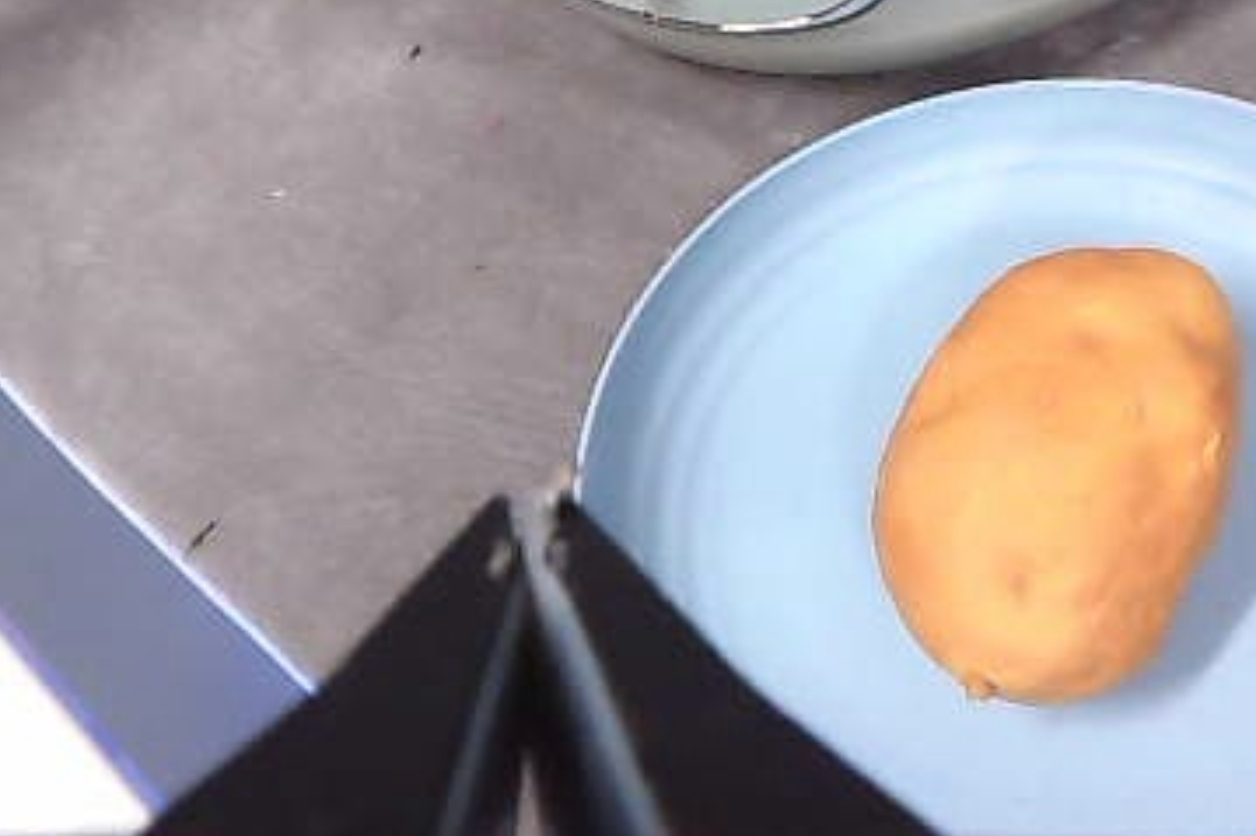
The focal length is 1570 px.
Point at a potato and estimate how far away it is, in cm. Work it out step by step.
Position in the image: (1051, 484)
Endpoints: (1010, 698), (1100, 248)
Span in the image = √((1100 - 1010)² + (698 - 248)²) = 459 px
Actual span ≈ 8.8 cm
Depth = focal length × actual span / span in the image = 1570 × 8.8 / 459 = 30.1 cm
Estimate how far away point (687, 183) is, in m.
0.42
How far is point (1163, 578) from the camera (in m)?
0.29
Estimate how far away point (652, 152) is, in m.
0.43
